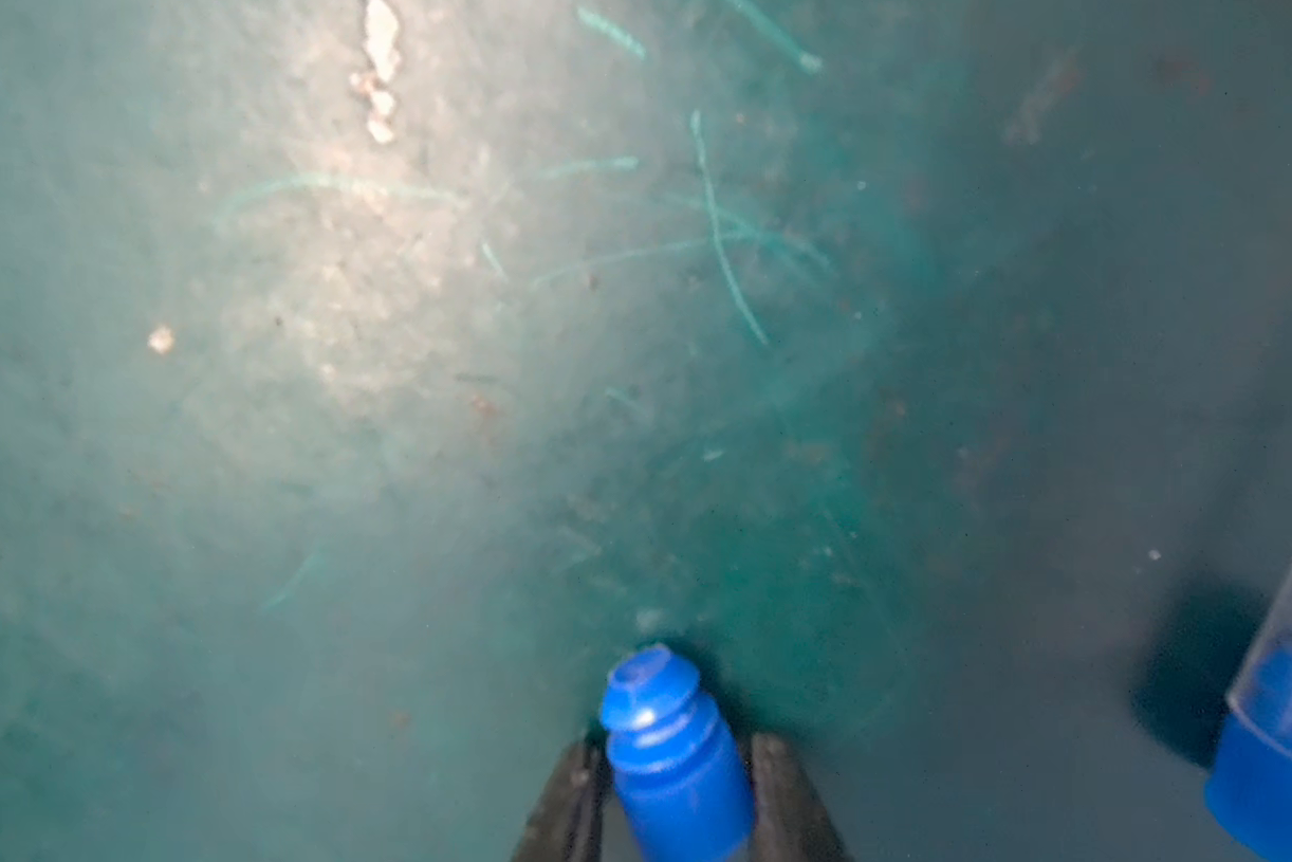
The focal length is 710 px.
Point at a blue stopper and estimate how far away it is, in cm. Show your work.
Location: (675, 758)
Edge pixels: (614, 785), (733, 737)
Span in pixels = sqrt((733 - 614)^2 + (785 - 737)^2) = 128 px
True span: about 1.6 cm
Distance from the camera = focal length * true span / span in pixels = 710 * 1.6 / 128 = 8.9 cm
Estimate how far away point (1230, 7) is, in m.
0.073
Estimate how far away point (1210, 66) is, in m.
0.075
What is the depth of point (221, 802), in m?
0.101
